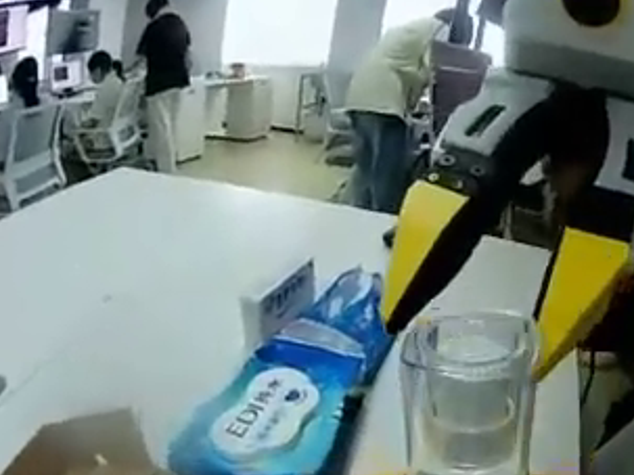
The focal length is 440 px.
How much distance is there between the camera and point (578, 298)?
98mm

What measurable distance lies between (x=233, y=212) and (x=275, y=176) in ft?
8.963

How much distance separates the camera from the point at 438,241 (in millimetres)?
123

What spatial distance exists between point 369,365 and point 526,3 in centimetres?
35.5

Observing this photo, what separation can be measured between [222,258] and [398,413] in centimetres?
38.9

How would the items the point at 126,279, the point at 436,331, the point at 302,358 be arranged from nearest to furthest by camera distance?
1. the point at 436,331
2. the point at 302,358
3. the point at 126,279

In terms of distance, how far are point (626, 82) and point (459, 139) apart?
0.236 feet

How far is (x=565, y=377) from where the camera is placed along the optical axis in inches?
15.90

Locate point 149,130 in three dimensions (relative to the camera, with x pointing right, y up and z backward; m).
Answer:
(-1.380, 0.832, -3.273)

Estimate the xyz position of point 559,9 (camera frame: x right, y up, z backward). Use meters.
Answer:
(0.082, 0.089, -0.131)

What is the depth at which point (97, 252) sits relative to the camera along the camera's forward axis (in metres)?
0.697

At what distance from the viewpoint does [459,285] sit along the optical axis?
597 mm

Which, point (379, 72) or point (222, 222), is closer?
point (222, 222)

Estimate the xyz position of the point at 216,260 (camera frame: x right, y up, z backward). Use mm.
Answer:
(-157, -32, -669)

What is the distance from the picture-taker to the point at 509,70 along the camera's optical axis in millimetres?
168

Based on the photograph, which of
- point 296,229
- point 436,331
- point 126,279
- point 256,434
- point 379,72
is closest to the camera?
point 436,331

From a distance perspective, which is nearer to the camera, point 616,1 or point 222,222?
point 616,1

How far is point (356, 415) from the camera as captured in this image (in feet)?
1.249

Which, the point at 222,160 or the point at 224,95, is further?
the point at 224,95

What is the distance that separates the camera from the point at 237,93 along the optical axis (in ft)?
14.989

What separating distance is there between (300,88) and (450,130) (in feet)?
15.773

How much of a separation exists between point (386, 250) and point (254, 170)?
312.9 cm

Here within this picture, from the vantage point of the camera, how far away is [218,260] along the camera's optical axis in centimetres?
66.9
